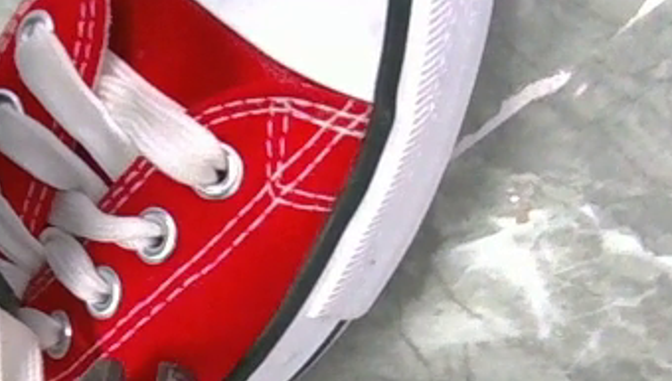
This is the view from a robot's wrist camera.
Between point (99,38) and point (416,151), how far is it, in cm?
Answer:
5.9
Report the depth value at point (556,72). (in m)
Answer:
0.173
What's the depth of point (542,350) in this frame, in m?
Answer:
0.168
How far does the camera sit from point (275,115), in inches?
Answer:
5.7
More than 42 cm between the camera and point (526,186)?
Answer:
no
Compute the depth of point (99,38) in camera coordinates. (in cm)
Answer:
15.3
